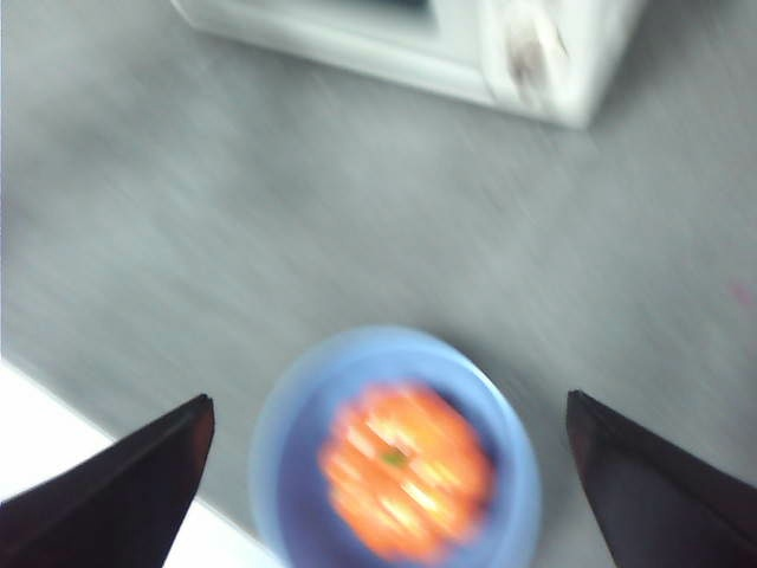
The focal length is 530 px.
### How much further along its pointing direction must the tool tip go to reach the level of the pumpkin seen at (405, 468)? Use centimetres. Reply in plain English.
Approx. 11.2 centimetres.

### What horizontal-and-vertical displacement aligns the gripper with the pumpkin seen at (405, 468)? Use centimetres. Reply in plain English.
Slide 0.8 centimetres to the right and 11.1 centimetres down.

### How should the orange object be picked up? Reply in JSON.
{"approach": "from above", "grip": "gently around its sides", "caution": "avoid hitting the rim of the blue container"}

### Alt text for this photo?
A blurry overhead view of a shiny orange object in a round blue container between two dark gripper fingers.

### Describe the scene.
A blurry view looks down on a grey surface, with a round blue container holding a shiny orange, ribbed object with a green spot at its centre. Part of a white object shows at the top edge, and a bright white area fills the lower left corner. Two dark gripper fingers reach in from the bottom left and right.

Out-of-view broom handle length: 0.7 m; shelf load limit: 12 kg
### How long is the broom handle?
0.7 m

